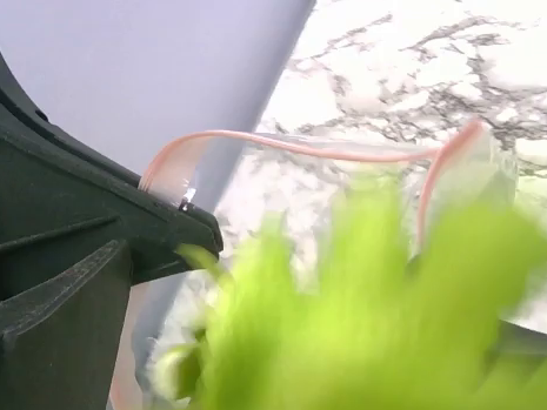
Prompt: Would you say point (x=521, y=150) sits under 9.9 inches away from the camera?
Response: No.

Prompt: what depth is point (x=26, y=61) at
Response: 20.4 inches.

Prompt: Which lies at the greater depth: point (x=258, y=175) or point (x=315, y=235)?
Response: Point (x=258, y=175).

